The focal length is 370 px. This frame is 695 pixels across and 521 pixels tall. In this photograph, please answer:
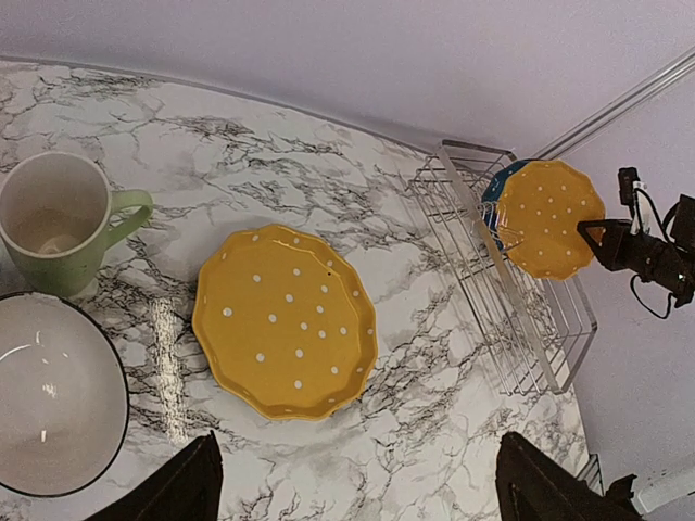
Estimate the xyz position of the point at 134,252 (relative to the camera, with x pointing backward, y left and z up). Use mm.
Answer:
(-291, 199, 14)

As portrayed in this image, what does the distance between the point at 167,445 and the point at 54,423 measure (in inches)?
3.68

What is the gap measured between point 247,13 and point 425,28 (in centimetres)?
24.5

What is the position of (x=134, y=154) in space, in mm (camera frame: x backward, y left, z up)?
(-324, 230, 118)

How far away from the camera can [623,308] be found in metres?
0.657

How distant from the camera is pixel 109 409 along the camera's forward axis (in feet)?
0.585

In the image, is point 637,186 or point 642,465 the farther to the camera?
point 642,465

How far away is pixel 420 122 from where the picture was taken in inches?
24.81

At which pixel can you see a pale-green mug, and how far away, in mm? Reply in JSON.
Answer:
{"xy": [65, 223], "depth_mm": 234}

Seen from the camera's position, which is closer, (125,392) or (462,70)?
(125,392)

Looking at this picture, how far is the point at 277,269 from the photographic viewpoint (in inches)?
14.37

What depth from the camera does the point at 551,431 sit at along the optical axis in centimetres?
57.3

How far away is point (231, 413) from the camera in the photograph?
28.8 centimetres

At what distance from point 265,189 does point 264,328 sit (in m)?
0.170

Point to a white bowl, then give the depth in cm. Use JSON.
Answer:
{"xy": [49, 391], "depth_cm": 19.7}

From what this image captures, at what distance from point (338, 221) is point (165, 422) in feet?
1.008

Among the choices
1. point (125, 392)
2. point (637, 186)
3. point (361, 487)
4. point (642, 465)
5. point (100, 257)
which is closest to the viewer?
point (125, 392)

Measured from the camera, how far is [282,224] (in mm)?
407

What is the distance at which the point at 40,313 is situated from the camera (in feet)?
0.510
